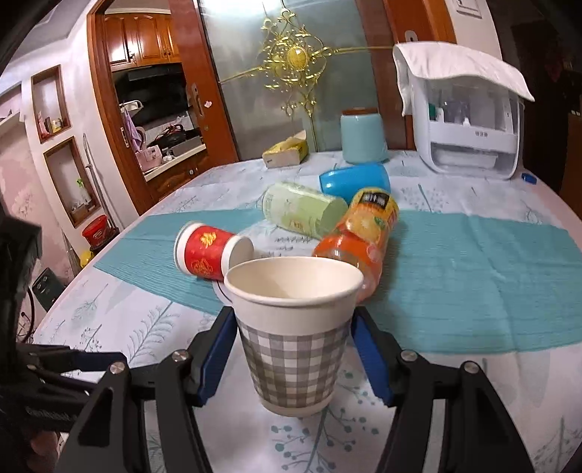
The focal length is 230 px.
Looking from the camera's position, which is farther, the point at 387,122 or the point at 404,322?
the point at 387,122

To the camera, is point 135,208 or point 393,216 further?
point 135,208

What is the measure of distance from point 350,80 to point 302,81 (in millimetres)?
147

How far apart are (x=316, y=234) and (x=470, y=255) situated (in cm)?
19.1

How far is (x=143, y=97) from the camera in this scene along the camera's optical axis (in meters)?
1.474

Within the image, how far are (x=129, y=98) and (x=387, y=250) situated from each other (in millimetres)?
2225

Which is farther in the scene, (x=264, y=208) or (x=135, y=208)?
(x=135, y=208)

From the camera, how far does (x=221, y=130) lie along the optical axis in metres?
0.770

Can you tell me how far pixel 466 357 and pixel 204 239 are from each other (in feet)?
0.916

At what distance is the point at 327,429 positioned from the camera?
0.112 m

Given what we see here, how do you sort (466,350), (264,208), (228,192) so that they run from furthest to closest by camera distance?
(228,192), (264,208), (466,350)

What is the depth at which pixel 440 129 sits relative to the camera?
0.340 metres

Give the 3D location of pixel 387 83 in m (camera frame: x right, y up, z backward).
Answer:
(0.283, 0.463, -0.531)

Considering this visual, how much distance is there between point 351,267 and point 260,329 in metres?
0.062

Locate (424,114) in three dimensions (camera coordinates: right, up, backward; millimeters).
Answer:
(267, 253, -358)

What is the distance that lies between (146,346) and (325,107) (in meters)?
0.738

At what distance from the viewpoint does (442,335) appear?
14.7 centimetres

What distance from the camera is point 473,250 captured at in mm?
213

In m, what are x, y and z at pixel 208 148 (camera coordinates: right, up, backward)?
(-0.340, 0.366, -0.854)

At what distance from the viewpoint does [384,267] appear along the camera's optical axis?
230 mm

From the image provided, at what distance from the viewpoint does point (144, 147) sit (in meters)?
1.411

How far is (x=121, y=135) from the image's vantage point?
969 mm

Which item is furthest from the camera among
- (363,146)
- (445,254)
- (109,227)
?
(109,227)
